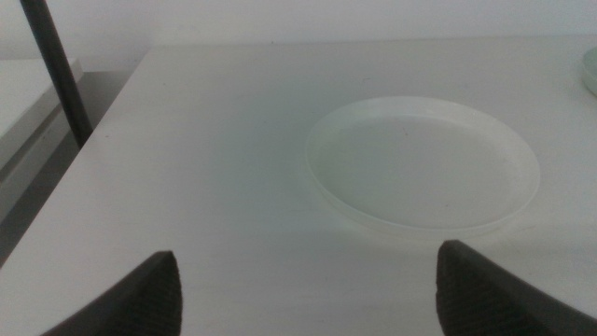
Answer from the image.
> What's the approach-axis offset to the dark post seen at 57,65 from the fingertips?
28.9 centimeters.
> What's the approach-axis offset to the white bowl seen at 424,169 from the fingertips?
24.0 centimeters.
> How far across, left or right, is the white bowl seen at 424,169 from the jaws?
Right: 10.6 centimeters.
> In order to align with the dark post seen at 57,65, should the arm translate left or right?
Left.
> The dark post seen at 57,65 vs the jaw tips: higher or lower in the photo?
Higher.
